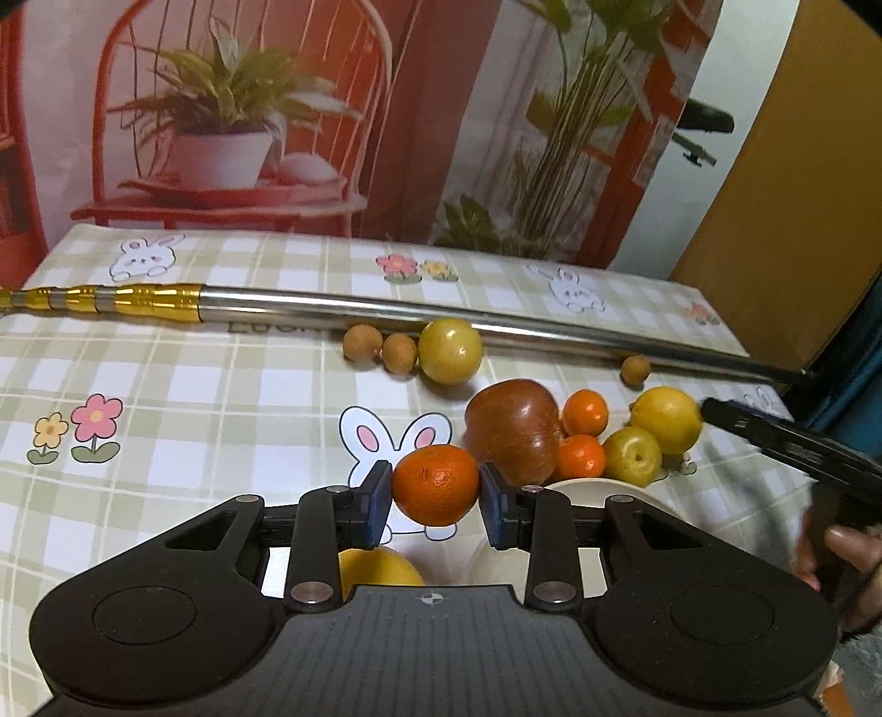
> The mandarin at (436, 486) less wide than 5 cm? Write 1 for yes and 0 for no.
1
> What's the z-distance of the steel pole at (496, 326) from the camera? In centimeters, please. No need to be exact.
33 cm
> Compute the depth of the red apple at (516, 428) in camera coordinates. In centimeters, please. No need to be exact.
22 cm
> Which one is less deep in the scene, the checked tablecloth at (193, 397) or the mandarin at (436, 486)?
the mandarin
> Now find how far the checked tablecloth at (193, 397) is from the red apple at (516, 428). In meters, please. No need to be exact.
0.21 m
